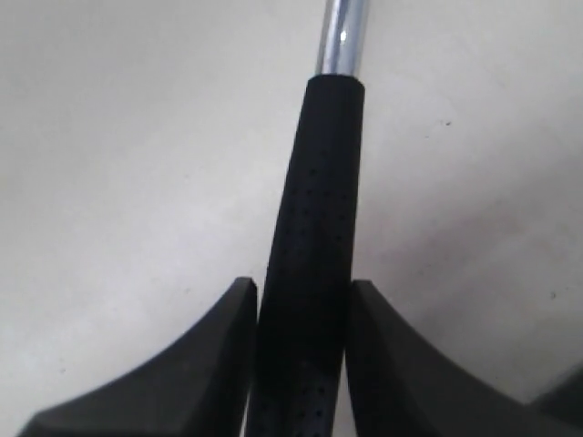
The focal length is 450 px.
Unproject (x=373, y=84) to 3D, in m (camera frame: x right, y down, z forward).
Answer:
(0.029, -0.041, 0.157)

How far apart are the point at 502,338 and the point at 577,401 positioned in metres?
0.028

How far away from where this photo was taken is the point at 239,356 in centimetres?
9.0

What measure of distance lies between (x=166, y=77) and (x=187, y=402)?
0.449ft

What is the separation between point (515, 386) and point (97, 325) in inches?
6.18

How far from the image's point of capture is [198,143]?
0.170 m

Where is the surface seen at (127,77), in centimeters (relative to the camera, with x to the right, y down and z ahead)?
(-6.3, -4.7, 17.4)

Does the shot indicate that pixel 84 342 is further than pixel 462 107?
Yes

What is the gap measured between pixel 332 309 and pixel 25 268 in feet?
0.461

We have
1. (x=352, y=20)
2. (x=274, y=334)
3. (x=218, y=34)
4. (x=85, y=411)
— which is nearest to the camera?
(x=85, y=411)

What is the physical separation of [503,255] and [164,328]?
12.7cm

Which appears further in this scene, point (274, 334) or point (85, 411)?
point (274, 334)

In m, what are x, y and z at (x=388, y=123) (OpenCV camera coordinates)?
(0.034, -0.027, 0.157)

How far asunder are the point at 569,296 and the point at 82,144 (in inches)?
7.28

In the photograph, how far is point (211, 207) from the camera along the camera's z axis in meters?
0.170

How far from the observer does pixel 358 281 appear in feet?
0.383

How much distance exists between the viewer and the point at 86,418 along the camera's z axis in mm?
54

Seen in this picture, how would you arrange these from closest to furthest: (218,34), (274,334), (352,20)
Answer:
1. (274,334)
2. (352,20)
3. (218,34)

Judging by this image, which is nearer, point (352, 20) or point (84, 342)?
point (352, 20)

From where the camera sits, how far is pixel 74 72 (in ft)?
0.584

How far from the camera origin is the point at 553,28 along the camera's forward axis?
14.6 centimetres

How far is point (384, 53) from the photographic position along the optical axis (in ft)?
0.512

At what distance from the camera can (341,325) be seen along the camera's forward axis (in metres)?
0.113
